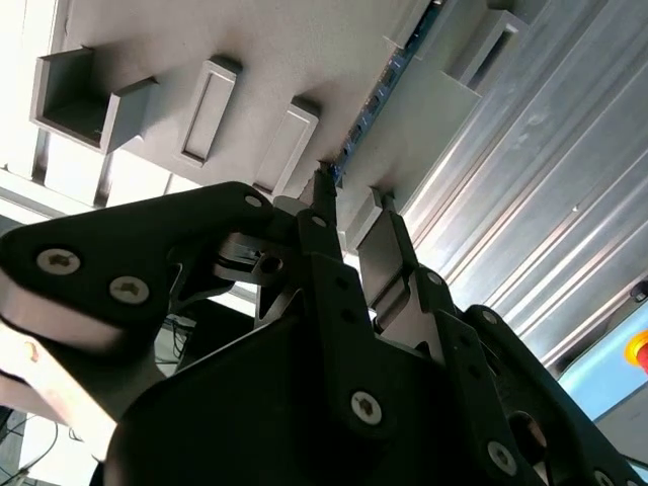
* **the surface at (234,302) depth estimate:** 30.7 centimetres
